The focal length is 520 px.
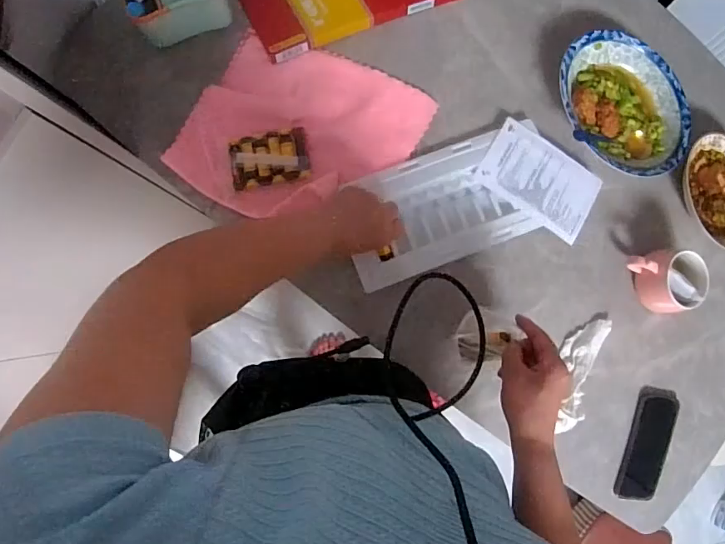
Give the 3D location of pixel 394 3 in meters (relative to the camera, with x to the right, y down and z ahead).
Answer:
(0.059, -0.404, 0.705)

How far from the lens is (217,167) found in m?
0.676

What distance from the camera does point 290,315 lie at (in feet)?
4.749

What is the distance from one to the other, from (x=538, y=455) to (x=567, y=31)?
0.661 m

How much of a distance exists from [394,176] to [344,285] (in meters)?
0.163

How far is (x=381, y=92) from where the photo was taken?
702mm

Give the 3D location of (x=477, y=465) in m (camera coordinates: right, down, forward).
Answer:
(0.104, 0.167, 0.421)

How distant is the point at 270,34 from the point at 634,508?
91.0 centimetres

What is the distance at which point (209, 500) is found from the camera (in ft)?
0.760

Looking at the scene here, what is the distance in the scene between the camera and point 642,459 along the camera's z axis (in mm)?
676

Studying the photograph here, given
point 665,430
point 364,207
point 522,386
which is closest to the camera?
point 522,386

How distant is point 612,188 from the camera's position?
710 millimetres

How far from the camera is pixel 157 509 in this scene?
0.682 feet

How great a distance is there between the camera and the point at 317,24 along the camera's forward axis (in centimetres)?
68.8

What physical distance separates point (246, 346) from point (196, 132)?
0.825 meters

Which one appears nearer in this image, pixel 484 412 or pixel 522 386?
pixel 522 386

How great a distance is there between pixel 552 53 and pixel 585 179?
0.714 ft

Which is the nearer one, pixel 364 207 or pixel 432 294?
pixel 364 207

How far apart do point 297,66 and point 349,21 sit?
0.109 meters

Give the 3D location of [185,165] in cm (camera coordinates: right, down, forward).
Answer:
(-24.2, -15.1, 67.6)

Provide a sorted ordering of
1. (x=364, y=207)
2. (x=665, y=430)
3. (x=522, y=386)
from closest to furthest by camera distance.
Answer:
(x=522, y=386) → (x=364, y=207) → (x=665, y=430)

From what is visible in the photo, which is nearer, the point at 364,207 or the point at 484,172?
the point at 364,207

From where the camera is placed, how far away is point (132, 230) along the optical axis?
0.629 m
